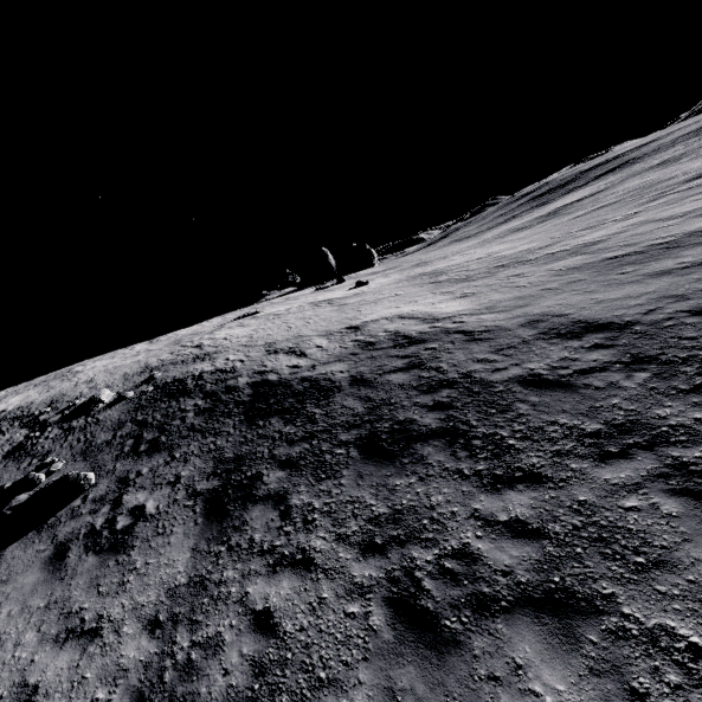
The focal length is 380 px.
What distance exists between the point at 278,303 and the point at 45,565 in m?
43.0

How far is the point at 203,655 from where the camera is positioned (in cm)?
562

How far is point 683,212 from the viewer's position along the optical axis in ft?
58.1

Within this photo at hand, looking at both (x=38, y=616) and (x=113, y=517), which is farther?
(x=113, y=517)

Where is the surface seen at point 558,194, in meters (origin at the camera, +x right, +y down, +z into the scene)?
(35.16, -26.49, 65.48)

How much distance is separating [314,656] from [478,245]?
151ft

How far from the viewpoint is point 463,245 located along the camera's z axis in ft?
186

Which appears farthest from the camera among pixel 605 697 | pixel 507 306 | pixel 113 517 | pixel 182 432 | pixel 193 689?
pixel 507 306

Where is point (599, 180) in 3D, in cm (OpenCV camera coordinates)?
(3633, -2488, 5650)

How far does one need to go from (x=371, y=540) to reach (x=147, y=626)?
422cm

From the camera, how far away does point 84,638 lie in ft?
21.9

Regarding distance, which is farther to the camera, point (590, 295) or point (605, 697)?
point (590, 295)

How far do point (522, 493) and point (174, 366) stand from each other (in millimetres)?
20315

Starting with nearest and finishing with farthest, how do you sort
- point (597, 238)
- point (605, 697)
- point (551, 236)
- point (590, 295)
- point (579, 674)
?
point (605, 697), point (579, 674), point (590, 295), point (597, 238), point (551, 236)

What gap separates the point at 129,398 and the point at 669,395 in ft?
67.7

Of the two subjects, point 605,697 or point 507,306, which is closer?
point 605,697

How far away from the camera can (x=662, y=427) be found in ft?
20.3

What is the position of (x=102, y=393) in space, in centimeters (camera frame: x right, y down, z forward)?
(-1317, 228, 1979)

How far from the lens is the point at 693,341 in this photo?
795cm

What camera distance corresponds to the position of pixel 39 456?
49.9 ft

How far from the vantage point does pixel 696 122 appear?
205 ft

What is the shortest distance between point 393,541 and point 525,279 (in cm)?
1467

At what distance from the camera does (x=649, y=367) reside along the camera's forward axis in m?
7.77
